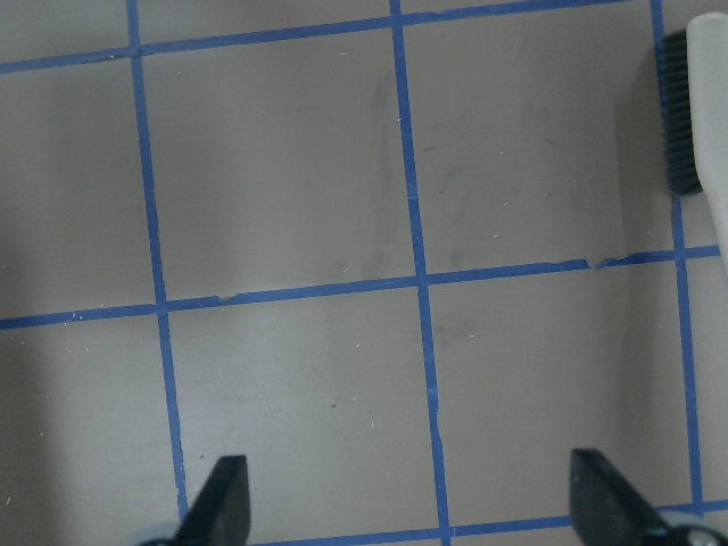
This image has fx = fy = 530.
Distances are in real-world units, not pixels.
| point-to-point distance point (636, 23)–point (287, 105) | 325mm |
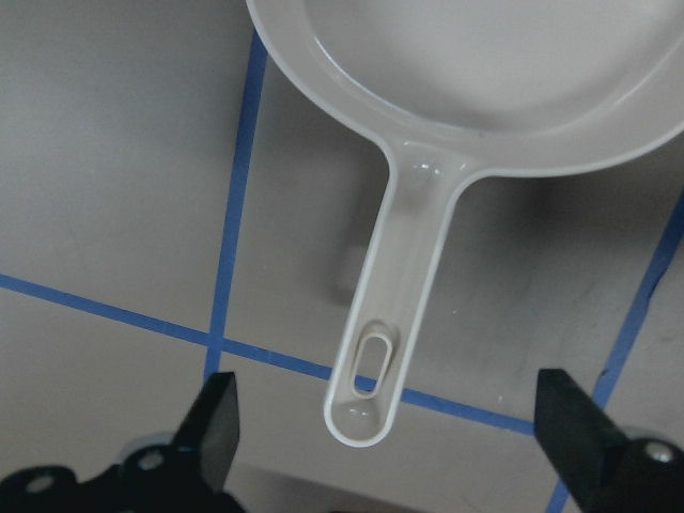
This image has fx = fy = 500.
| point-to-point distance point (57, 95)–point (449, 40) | 222mm |
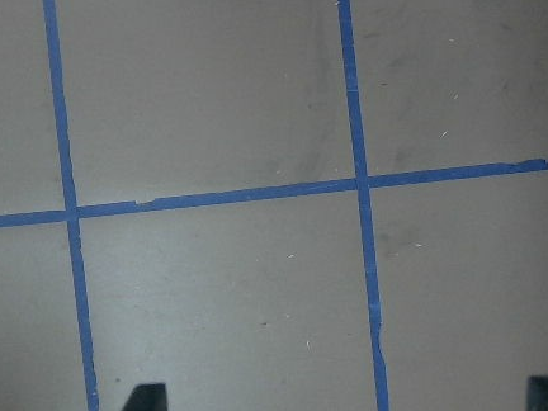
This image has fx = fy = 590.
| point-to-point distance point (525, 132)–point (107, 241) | 358mm |
